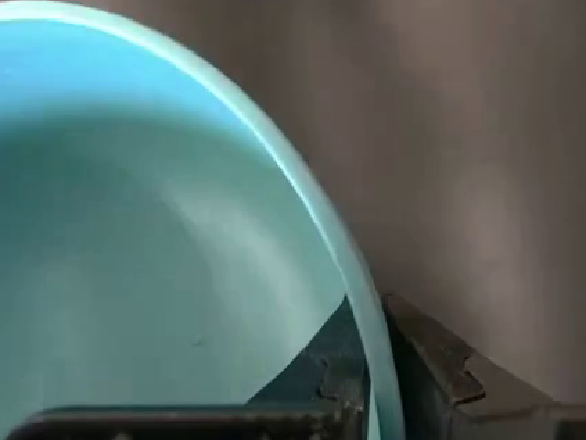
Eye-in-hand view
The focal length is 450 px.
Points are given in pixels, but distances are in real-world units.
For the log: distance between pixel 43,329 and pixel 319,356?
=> Approx. 12.8 cm.
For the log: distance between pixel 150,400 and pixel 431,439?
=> Approx. 11.4 cm.
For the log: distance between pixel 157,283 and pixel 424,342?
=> Approx. 10.4 cm.
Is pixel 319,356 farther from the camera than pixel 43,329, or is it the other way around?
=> Pixel 43,329.
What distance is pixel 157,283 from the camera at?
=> Approx. 15.4 cm.
